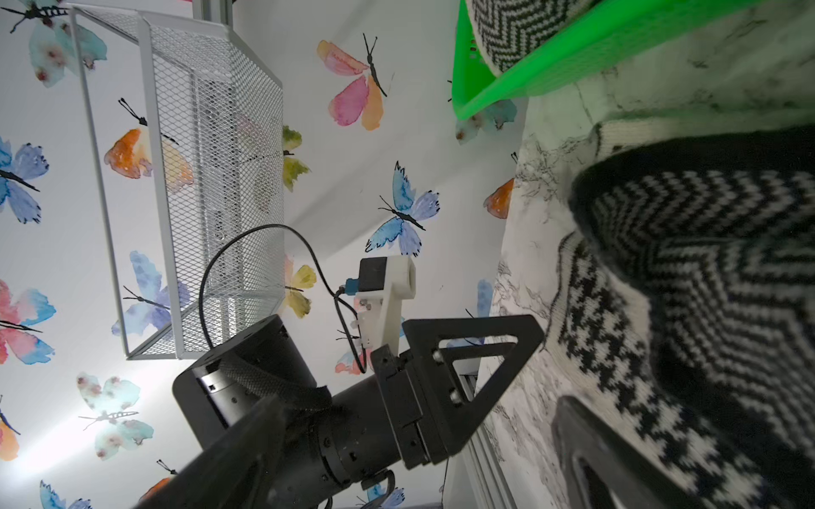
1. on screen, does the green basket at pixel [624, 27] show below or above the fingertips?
above
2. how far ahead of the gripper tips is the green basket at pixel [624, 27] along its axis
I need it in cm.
9.4 cm
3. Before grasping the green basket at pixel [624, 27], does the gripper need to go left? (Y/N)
N
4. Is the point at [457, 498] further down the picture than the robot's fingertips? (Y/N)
Y
